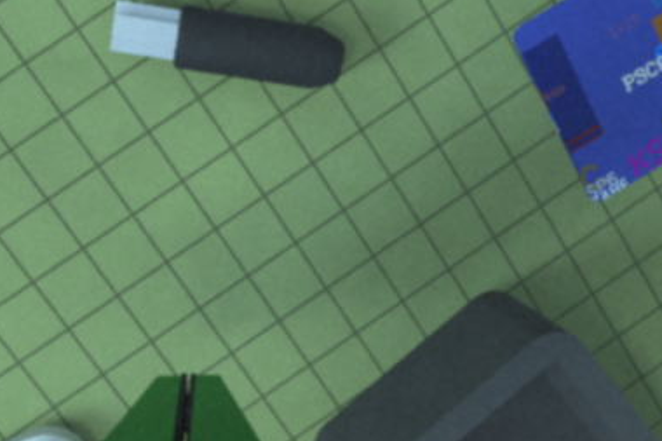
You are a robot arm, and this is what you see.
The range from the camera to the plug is 17.7 cm.
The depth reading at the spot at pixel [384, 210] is 20.3 cm.
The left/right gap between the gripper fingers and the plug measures 1.0 cm right.
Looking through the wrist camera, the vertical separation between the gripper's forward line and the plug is 7.5 cm up.
